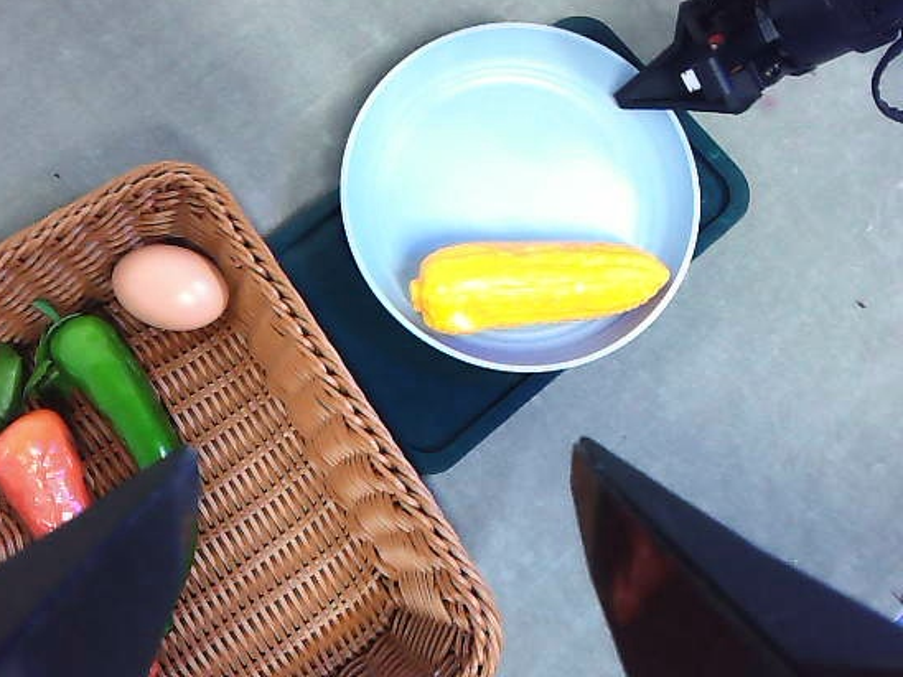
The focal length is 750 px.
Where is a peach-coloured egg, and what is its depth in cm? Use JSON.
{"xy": [170, 287], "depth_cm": 37.9}
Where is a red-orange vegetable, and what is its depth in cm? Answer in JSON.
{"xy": [38, 470], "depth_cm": 35.8}
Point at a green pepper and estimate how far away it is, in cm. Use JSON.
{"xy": [121, 389], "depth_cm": 37.4}
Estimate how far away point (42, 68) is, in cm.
45.6
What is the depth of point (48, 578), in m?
0.082
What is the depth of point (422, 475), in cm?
40.5
